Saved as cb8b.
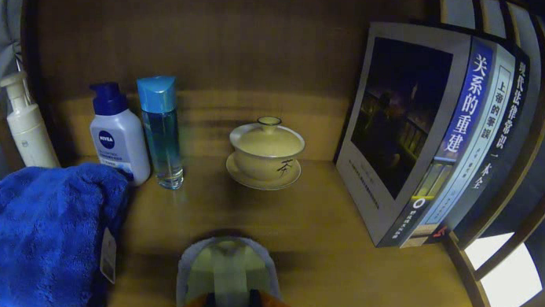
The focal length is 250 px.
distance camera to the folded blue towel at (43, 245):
4.3 in
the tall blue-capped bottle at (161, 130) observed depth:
9.3 in
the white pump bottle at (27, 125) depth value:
7.8 in
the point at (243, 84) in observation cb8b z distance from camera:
12.2 in
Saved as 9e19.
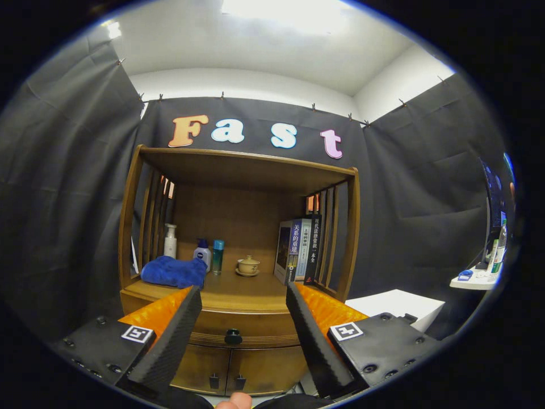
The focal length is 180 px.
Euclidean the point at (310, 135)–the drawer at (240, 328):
62.2 in
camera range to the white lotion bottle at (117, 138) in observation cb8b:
9.1 in
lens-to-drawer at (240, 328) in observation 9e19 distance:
12.8 in
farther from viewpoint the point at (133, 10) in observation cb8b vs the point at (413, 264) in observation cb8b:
the point at (133, 10) in observation cb8b
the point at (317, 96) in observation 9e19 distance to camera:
75.3 in
